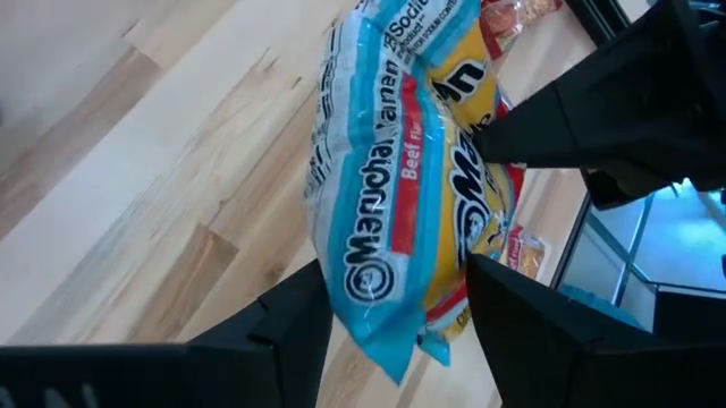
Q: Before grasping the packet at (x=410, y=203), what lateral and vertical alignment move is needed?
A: Right: 0.1 inches, up: 0.9 inches.
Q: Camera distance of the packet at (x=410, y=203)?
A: 3.9 inches.
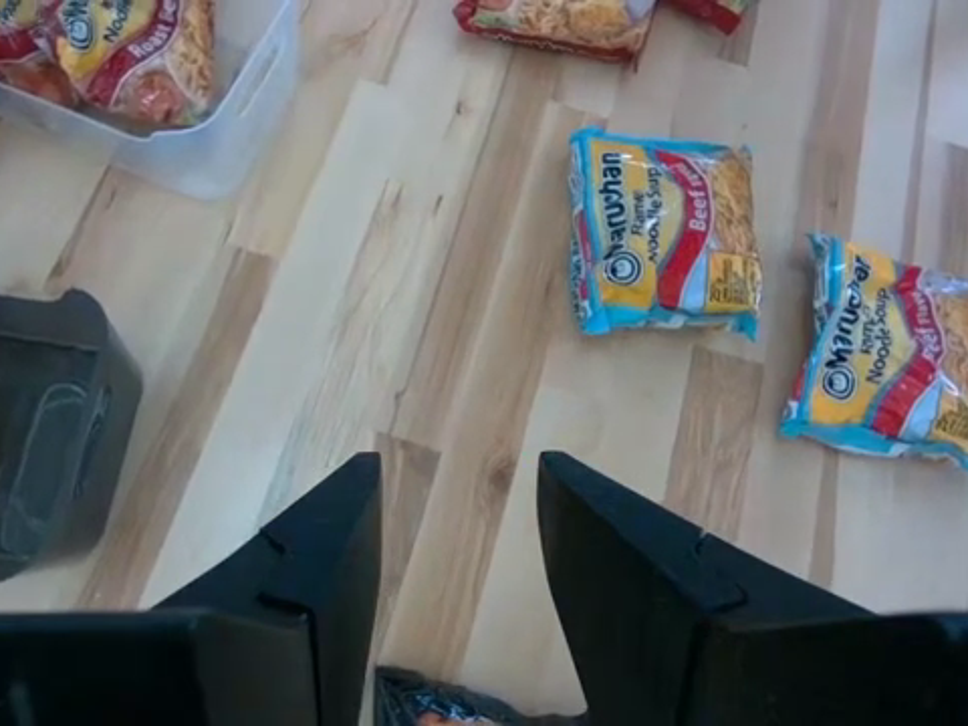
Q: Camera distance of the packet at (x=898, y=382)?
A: 14.9 inches.
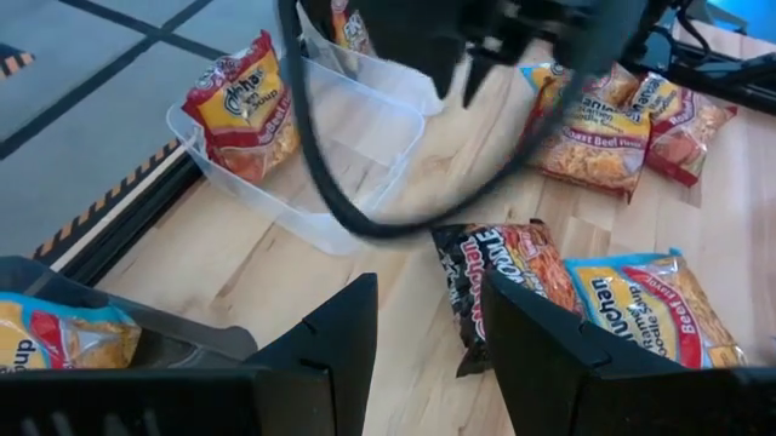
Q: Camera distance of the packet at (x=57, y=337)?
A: 9.7 inches.
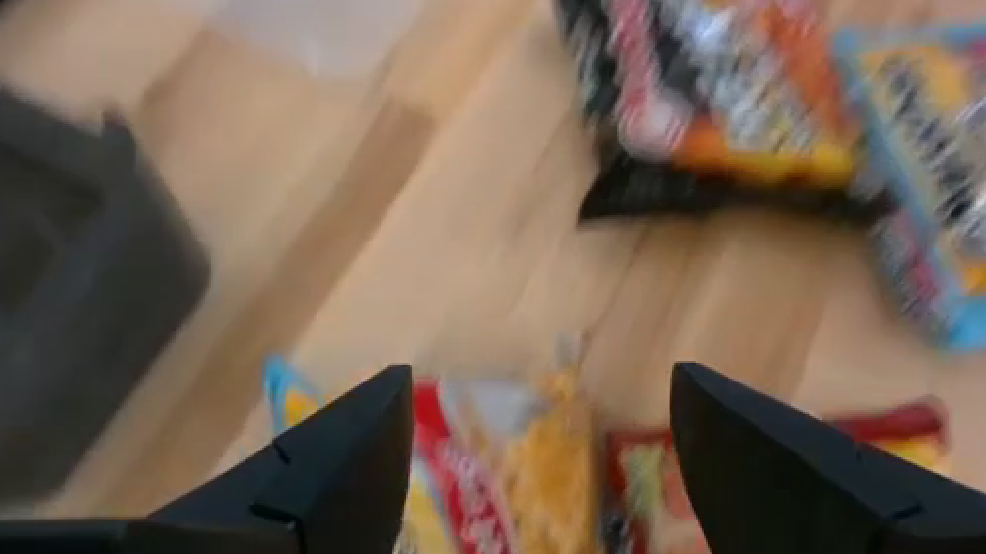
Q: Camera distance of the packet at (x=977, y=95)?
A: 9.7 inches.
